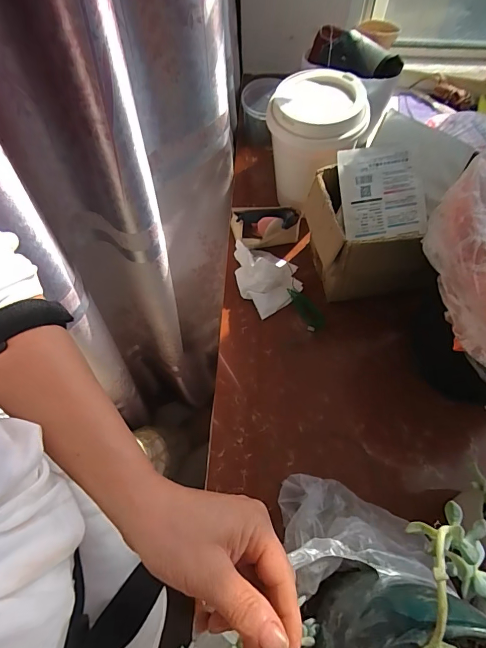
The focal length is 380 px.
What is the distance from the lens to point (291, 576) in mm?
234

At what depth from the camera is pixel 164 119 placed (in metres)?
0.545

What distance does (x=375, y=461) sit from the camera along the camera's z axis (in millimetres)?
507

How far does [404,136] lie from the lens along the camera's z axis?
512 millimetres

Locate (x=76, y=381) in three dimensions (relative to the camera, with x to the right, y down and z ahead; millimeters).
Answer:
(-117, 41, 266)

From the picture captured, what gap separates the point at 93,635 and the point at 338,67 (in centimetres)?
70.7

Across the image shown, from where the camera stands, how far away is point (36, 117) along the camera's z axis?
413 millimetres

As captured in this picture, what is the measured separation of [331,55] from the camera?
1.904ft

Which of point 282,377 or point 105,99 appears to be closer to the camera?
point 105,99

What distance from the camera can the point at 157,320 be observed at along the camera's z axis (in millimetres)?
683

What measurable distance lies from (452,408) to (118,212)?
0.520 meters

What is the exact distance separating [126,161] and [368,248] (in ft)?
0.990

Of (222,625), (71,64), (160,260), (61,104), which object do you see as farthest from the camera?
(160,260)

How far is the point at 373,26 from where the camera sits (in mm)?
762

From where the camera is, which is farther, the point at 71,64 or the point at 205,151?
the point at 205,151

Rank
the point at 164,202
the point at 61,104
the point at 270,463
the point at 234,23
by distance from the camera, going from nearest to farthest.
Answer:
the point at 61,104, the point at 270,463, the point at 164,202, the point at 234,23

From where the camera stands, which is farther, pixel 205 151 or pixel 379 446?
pixel 205 151

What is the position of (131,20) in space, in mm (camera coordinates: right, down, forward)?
(-132, -359, 449)

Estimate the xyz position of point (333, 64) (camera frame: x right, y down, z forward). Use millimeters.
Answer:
(137, -395, 578)

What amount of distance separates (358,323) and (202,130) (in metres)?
0.383

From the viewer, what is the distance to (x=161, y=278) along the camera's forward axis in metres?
0.601

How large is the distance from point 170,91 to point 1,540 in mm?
551

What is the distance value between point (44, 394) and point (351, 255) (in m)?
0.380
